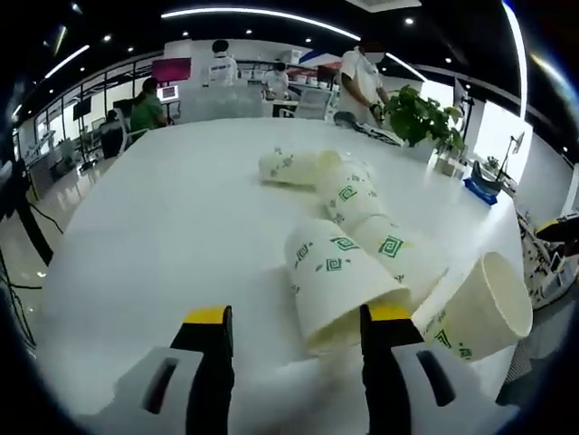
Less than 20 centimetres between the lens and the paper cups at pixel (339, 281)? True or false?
true
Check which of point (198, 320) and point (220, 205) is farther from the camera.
The farther one is point (220, 205).
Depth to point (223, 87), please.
Maybe 77.7 centimetres.
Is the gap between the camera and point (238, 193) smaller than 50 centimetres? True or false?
true
